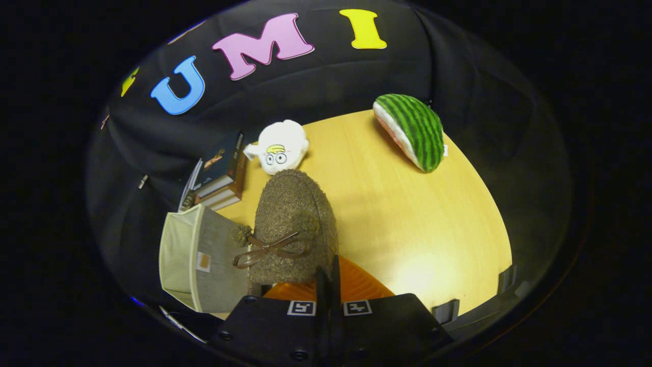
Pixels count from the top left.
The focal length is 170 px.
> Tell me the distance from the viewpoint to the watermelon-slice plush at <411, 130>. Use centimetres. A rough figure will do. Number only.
32
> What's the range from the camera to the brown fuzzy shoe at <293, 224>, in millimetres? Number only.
127
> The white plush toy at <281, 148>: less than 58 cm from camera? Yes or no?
Yes.
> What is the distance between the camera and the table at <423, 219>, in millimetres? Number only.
309
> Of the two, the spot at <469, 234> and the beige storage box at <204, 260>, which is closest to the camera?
beige storage box at <204, 260>
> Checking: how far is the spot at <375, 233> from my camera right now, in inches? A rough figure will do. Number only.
13
